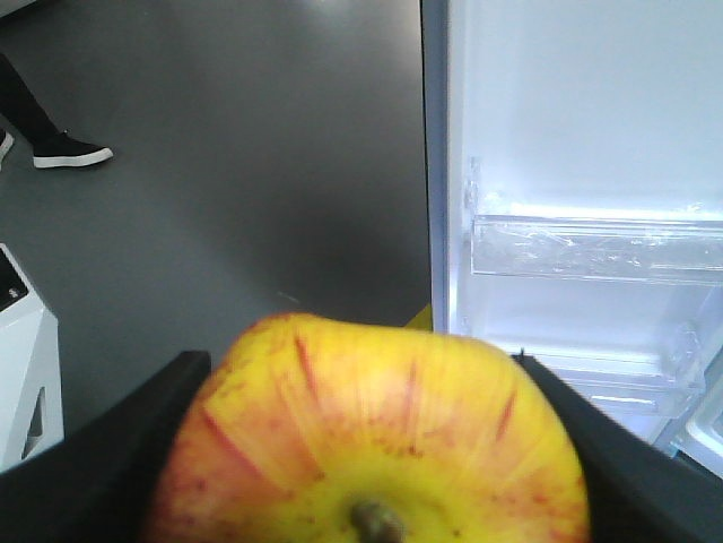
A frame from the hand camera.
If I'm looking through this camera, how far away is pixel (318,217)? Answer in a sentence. Pixel (318,217) sits about 62.8 in away.
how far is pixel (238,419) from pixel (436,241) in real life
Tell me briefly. Close to 22.1 in.
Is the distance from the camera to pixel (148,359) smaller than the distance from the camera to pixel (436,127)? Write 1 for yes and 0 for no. 0
